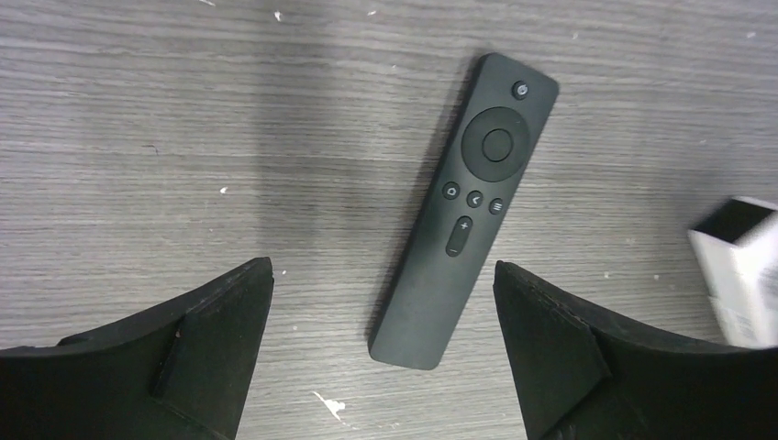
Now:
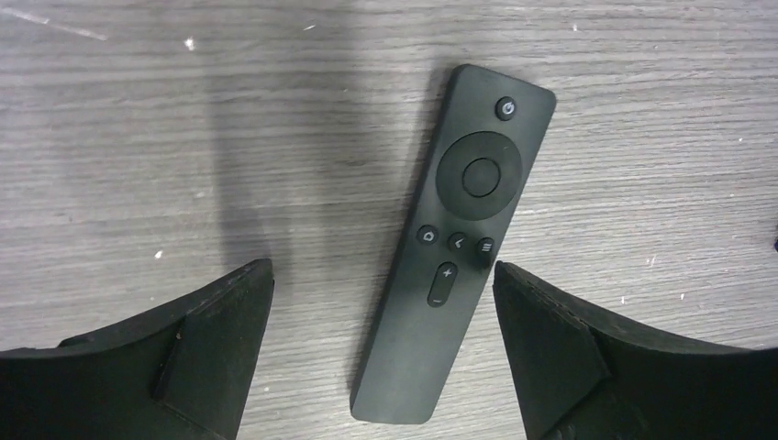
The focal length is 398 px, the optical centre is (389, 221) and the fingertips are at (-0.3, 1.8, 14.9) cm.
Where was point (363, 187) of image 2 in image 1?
[399, 149]
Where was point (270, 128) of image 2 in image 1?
[331, 91]
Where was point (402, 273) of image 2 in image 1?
[424, 227]
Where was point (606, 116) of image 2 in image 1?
[597, 110]
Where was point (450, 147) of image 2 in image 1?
[474, 117]
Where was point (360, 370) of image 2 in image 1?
[378, 318]
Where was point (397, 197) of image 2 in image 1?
[426, 160]
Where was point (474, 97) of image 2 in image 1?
[496, 79]
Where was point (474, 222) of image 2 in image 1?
[489, 183]
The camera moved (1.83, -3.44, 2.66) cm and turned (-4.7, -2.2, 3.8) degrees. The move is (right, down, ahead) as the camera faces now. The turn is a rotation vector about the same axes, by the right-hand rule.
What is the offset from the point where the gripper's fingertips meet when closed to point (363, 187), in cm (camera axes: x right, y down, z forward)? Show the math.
Same point in image 1: (399, 149)
Lens distortion: small
With the camera's turn undone = (399, 149) rotated by (4.7, 2.2, -3.8) degrees = (409, 114)
Parallax in y = 114 - 187 = -73 px
Pixels from centre = 114 - 221 = -107 px
Depth = (focal length * move down - pixels from centre * move ahead) / parallax = (398 * (-3.44) - (-107) * 2.66) / (-73) = (-1369.12 - (-284.62)) / (-73) = -1084.5 / (-73) = 14.9 cm
Right of the camera = (x - centre x) * depth / focal length = (363 - 389) * 14.9 / 398 = -1.0 cm
Down from the camera = (y - centre y) * depth / focal length = (187 - 221) * 14.9 / 398 = -1.3 cm
From the fingertips = (right, down, depth) - fingertips = (-1.0, -1.3, 14.9) - (-0.3, 1.8, 14.9) = (-0.7, -3.1, 0.0) cm
Between the fingers? no
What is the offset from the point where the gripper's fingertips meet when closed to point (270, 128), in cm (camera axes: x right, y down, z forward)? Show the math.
Same point in image 1: (331, 91)
Lens distortion: small
With the camera's turn undone = (331, 91) rotated by (4.7, 2.2, -3.8) degrees = (335, 58)
Parallax in y = 58 - 128 = -70 px
Pixels from centre = 58 - 221 = -163 px
Depth = (focal length * move down - pixels from centre * move ahead) / parallax = (398 * (-3.44) - (-163) * 2.66) / (-70) = (-1369.12 - (-433.58)) / (-70) = -935.54 / (-70) = 13.4 cm
Right of the camera = (x - centre x) * depth / focal length = (270 - 389) * 13.4 / 398 = -4.0 cm
Down from the camera = (y - centre y) * depth / focal length = (128 - 221) * 13.4 / 398 = -3.1 cm
From the fingertips = (right, down, depth) - fingertips = (-4.0, -3.1, 13.4) - (-0.3, 1.8, 14.9) = (-3.7, -4.9, -1.5) cm
Between the fingers? no
